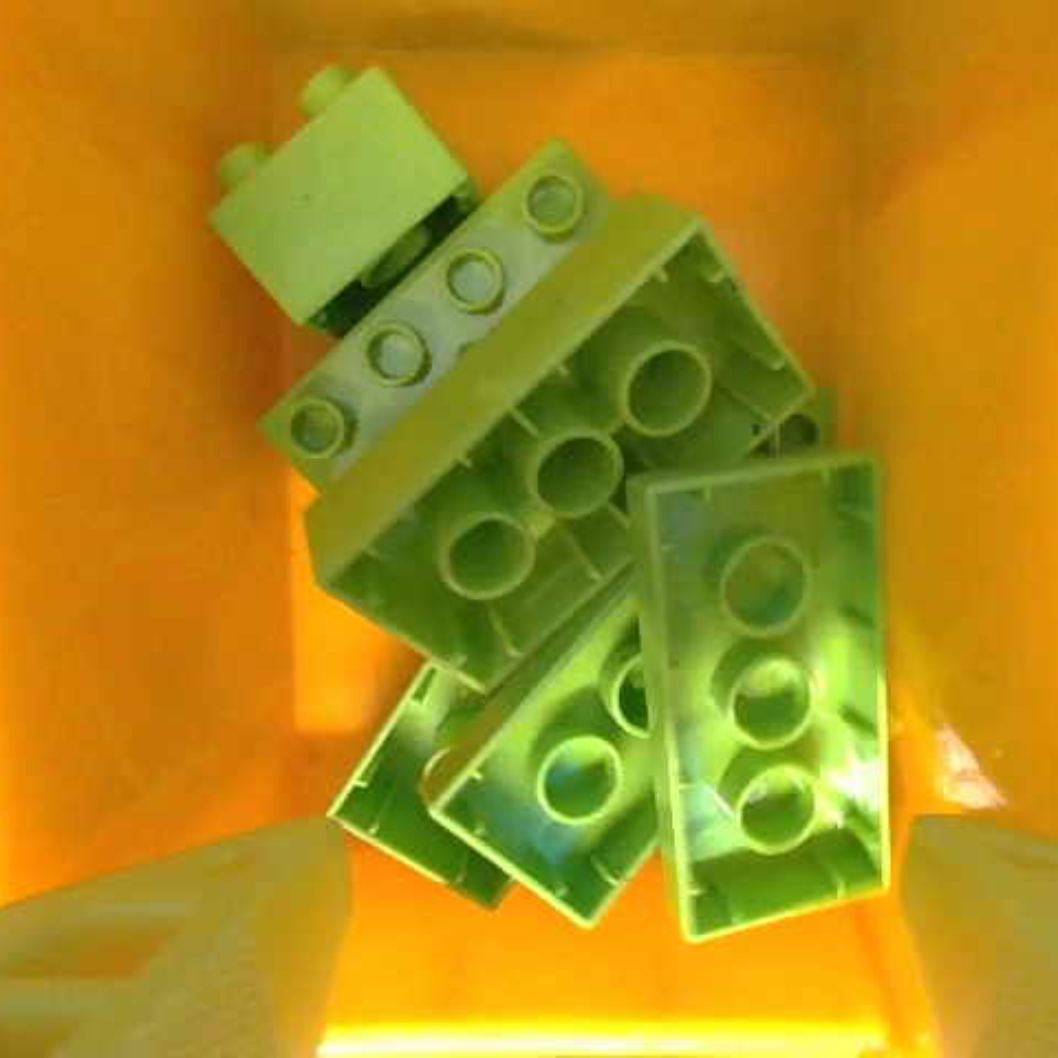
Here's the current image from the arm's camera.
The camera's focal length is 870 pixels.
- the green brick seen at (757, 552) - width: 3.1 cm
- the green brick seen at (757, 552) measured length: 6.3 cm
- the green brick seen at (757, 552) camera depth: 11.6 cm
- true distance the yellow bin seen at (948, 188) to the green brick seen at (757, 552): 5.1 cm
